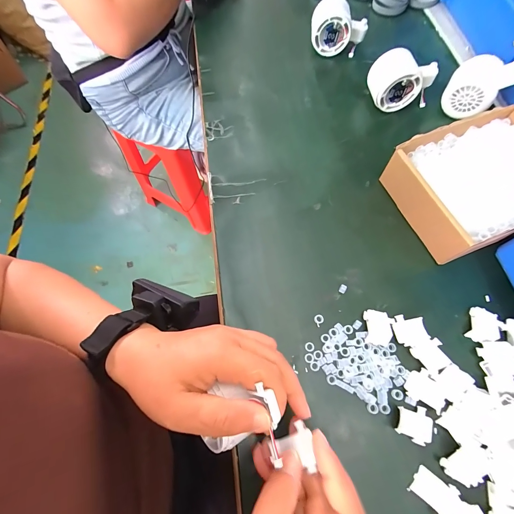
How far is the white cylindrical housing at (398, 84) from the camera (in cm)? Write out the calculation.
Edges: (367, 75), (437, 75)
Physical size ≈ 9.6 cm
Apparent size = 437 - 367 = 70 px
Focal length ≈ 260 px
Depth = focal length * physical size / apparent size = 260 * 9.6 / 70 = 35.7 cm
